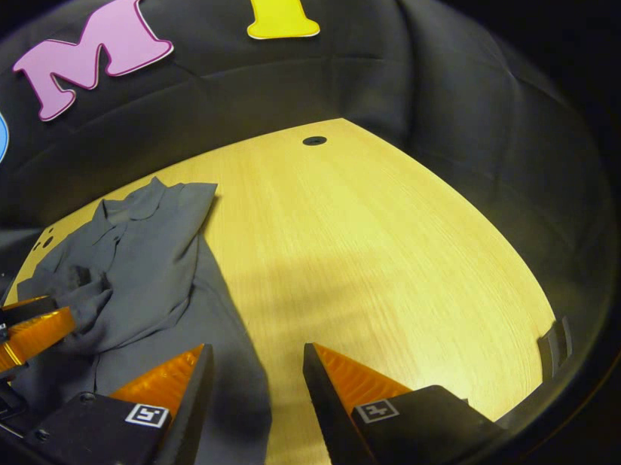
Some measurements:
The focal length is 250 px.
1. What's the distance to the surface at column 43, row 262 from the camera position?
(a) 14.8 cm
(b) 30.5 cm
b
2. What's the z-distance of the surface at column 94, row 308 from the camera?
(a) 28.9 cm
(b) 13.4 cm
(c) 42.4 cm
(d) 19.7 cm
d
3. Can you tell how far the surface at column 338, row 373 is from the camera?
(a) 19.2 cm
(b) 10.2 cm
b
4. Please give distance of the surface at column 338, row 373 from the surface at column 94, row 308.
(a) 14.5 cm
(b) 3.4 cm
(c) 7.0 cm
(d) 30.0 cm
d
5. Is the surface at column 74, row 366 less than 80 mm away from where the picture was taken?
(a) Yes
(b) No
b
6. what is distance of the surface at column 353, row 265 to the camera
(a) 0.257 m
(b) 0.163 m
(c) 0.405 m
a
